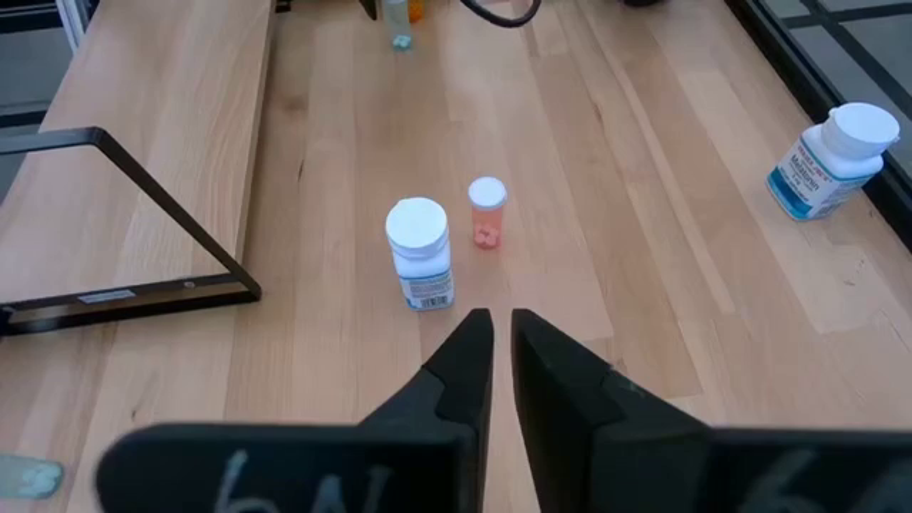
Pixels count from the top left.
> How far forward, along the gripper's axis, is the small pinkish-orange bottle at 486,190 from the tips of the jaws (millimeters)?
228 millimeters
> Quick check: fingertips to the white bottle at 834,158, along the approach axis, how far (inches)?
9.3 inches
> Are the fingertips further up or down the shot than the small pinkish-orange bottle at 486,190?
down
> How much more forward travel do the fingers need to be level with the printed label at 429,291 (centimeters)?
19.5 centimeters
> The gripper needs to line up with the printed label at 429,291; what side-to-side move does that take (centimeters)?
left by 2.9 centimeters
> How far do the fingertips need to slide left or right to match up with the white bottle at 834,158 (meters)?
right by 0.262 meters
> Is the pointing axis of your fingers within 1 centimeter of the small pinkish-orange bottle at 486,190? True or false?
false
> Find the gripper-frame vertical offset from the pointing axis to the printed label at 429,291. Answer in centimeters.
down by 8.2 centimeters
